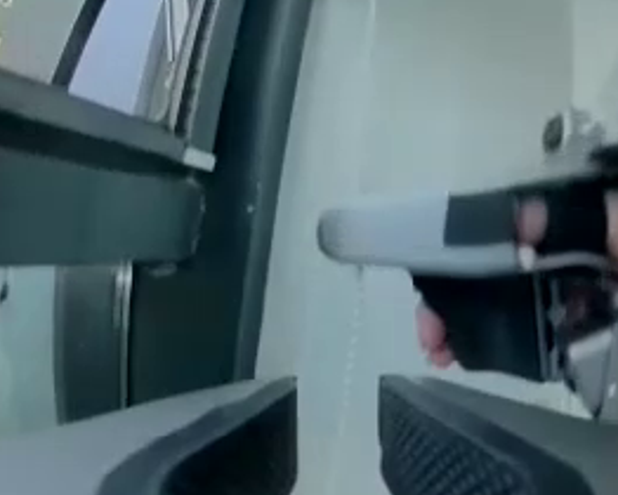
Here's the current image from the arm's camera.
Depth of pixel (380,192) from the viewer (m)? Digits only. 0.270
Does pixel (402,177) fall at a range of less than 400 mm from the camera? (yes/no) Yes.
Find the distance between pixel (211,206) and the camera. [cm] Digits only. 29.4
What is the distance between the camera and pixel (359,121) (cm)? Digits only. 27.6
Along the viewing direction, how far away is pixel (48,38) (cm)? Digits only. 30.5
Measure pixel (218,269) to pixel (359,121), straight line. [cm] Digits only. 17.0
